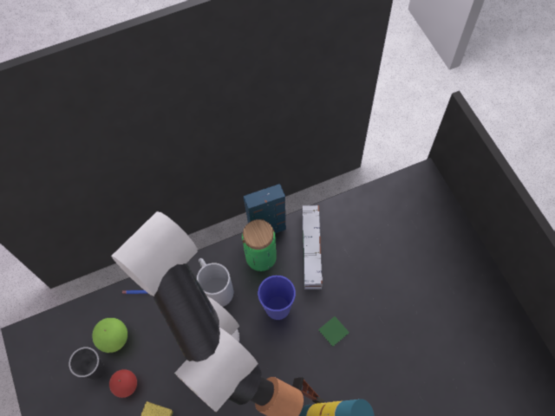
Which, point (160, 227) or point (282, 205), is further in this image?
point (282, 205)

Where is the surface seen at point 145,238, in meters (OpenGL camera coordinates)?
(-0.215, -0.050, -1.030)

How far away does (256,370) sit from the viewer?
1.096 metres

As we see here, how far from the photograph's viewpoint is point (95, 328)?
1440 mm

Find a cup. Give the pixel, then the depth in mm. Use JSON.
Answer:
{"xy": [277, 296], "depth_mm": 1522}

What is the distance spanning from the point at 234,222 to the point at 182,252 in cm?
123.6

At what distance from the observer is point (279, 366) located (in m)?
1.455

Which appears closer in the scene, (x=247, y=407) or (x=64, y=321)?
(x=247, y=407)

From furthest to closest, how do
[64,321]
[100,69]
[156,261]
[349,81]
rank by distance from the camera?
[349,81] → [64,321] → [100,69] → [156,261]

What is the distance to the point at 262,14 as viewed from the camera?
56.64 inches

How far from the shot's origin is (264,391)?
110.7 cm

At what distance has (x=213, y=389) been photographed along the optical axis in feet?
3.385

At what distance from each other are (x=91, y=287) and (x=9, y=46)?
1163 mm

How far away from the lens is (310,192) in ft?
7.625

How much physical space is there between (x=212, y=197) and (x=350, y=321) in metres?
0.774

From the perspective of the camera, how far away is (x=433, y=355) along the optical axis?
1457 millimetres

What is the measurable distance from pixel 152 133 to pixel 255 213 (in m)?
0.401

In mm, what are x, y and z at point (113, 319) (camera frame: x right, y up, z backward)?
(-377, -256, -1452)
